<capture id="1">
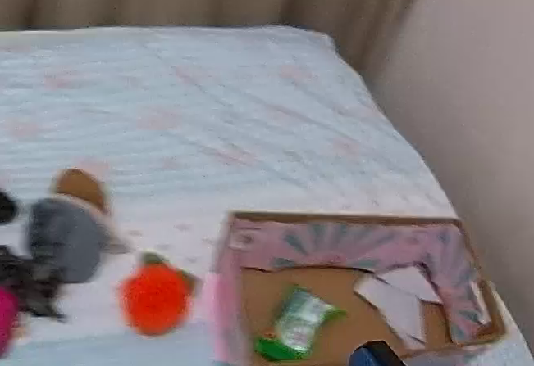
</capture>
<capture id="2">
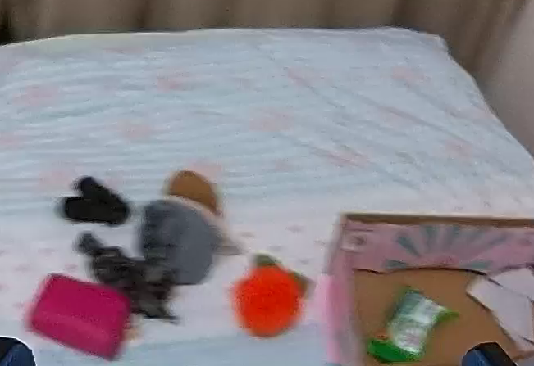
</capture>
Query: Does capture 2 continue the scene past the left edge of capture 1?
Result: yes
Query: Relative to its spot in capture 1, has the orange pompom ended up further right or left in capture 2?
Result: right
